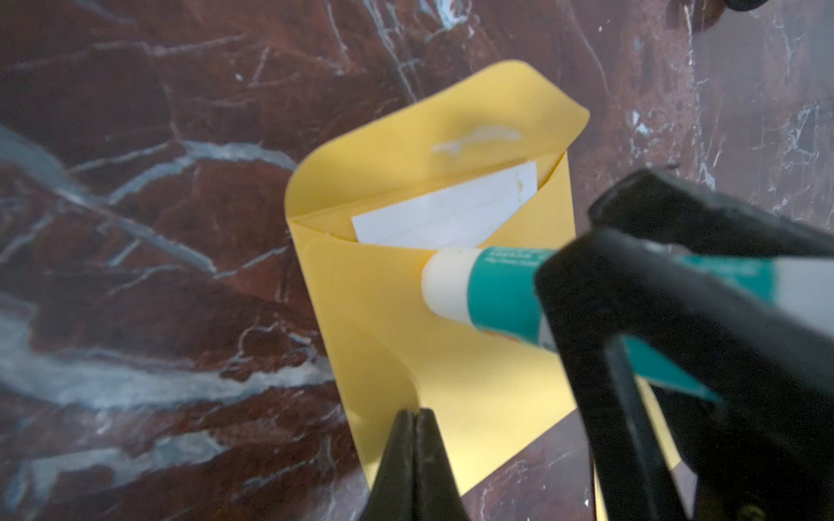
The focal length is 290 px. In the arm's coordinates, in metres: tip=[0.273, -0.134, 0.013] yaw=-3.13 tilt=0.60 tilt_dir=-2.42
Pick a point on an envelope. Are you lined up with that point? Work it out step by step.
Envelope: pixel (412, 361)
Where the gripper would land, going straight down: (409, 416)
Error right in the image ≈ 0.000 m
Error up in the image ≈ 0.019 m
Image right, in the arm's axes = (cos(yaw), sin(yaw)) = (cos(-3.13), sin(-3.13)) = (-1.000, -0.012)
Image up, in the arm's axes = (-sin(yaw), cos(yaw)) = (0.012, -1.000)
Move = error right × image right + error up × image up = 0.000 × (-1.000, -0.012) + 0.019 × (0.012, -1.000) = (0.000, -0.019) m
Goal = tip + move = (0.273, -0.134) + (0.000, -0.019) = (0.273, -0.153) m
Length of the move = √(0.000² + (-0.019)²) = 0.019 m
Lined up (within 0.02 m)? 0.019 < 0.02, so yes
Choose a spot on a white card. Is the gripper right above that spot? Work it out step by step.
White card: pixel (453, 218)
Where the gripper would land, going straight down: (409, 416)
Error right in the image ≈ 0.016 m
Error up in the image ≈ 0.063 m
Image right, in the arm's axes = (cos(yaw), sin(yaw)) = (cos(-3.13), sin(-3.13)) = (-1.000, -0.012)
Image up, in the arm's axes = (-sin(yaw), cos(yaw)) = (0.012, -1.000)
Move = error right × image right + error up × image up = 0.016 × (-1.000, -0.012) + 0.063 × (0.012, -1.000) = (-0.015, -0.063) m
Goal = tip + move = (0.273, -0.134) + (-0.015, -0.063) = (0.258, -0.197) m
Length of the move = √((-0.015)² + (-0.063)²) = 0.065 m
Lined up (within 0.02 m)? 0.065 ≥ 0.02, so no
